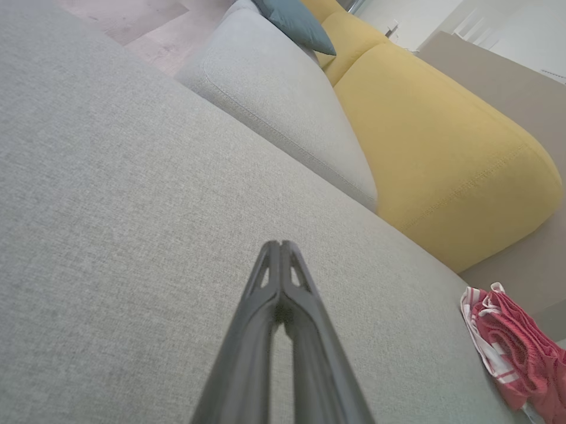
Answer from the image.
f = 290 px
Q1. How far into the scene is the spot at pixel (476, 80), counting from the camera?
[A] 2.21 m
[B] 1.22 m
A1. [B]

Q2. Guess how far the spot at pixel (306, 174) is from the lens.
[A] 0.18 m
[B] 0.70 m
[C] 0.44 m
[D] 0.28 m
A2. [C]

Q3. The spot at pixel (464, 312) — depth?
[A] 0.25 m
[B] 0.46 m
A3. [B]

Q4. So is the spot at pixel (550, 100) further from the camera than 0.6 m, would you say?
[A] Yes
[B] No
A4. [A]

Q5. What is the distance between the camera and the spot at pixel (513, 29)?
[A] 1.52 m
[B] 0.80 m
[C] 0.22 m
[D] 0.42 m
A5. [A]

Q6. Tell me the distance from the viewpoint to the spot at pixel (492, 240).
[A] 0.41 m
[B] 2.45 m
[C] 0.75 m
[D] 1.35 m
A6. [C]

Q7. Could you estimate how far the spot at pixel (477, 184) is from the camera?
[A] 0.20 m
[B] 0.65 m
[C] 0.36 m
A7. [B]

